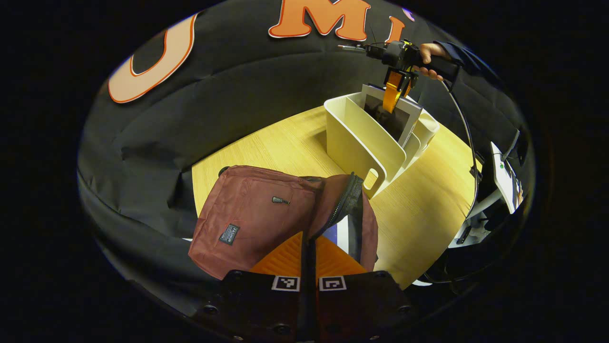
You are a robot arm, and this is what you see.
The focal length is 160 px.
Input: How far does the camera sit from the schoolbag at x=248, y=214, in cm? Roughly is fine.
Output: roughly 30 centimetres
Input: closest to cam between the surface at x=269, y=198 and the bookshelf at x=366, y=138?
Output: the surface at x=269, y=198
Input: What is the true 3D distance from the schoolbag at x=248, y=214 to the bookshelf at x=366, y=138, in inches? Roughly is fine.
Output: roughly 15 inches
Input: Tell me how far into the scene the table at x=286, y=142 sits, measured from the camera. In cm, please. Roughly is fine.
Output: roughly 52 centimetres
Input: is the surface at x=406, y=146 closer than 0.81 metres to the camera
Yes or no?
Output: yes
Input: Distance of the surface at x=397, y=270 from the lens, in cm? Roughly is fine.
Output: roughly 25 centimetres
